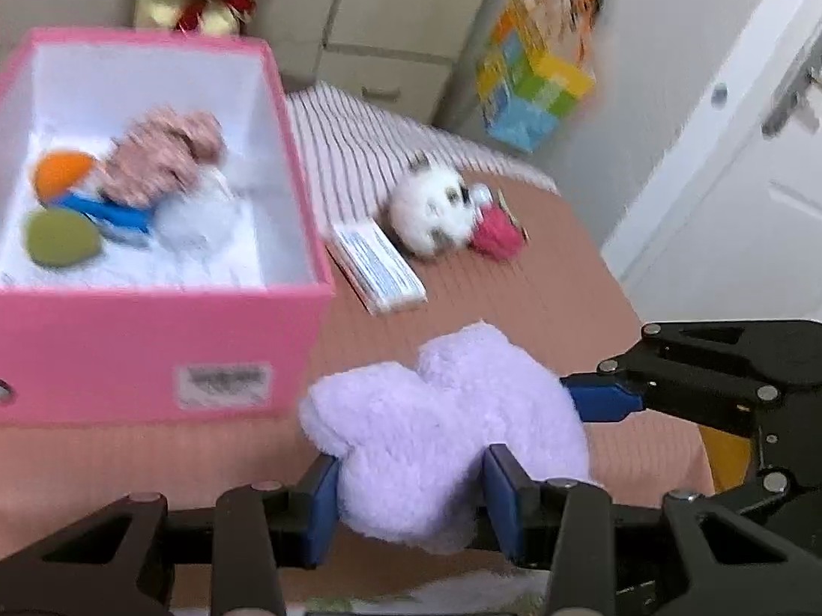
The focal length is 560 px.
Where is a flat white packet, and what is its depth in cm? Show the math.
Location: (378, 266)
Endpoints: (350, 283), (398, 251)
Span in pixels = √((398 − 350)² + (283 − 251)²) = 58 px
Actual span ≈ 4.5 cm
Distance = focal length × actual span ÷ span in pixels = 560 × 4.5 ÷ 58 = 43.4 cm
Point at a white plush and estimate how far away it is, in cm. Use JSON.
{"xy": [430, 210], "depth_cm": 42.0}
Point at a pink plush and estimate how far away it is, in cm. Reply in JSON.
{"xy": [497, 233], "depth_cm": 47.2}
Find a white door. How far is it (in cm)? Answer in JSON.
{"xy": [816, 117], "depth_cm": 74.3}
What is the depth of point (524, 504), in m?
0.114
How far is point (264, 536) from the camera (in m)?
0.085
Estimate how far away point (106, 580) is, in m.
0.063
